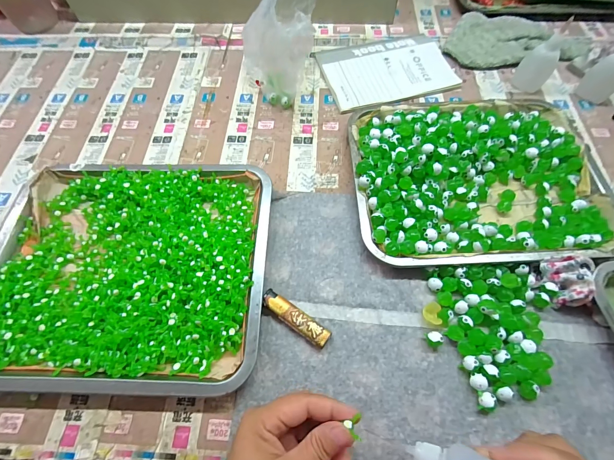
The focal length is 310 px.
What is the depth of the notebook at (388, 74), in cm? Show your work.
Edge pixels: (327, 84), (446, 59)
True span ≈ 19.5 cm
Span in the image = √((446 − 327)² + (84 − 59)²) = 122 px
Distance from the camera = focal length × true span / span in the image = 310 × 19.5 / 122 = 49.5 cm
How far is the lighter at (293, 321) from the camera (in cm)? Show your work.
Edge pixels: (264, 293), (326, 342)
True span ≈ 8.3 cm
Span in the image = √((326 − 264)² + (342 − 293)²) = 79 px
Distance from the camera = focal length × true span / span in the image = 310 × 8.3 / 79 = 32.6 cm
